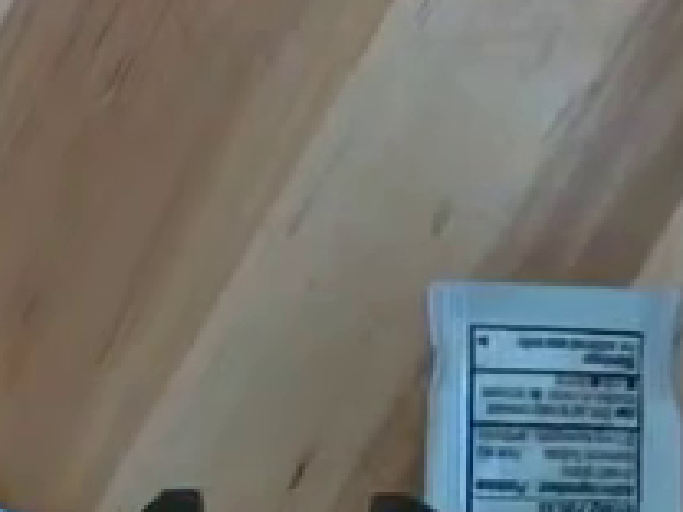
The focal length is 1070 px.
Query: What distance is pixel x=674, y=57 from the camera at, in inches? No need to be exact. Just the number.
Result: 6
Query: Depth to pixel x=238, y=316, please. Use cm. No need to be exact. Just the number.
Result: 14
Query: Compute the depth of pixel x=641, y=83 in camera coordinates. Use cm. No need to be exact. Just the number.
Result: 14
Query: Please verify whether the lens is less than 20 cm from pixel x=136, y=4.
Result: yes
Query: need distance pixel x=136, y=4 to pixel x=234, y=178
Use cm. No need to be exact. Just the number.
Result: 3
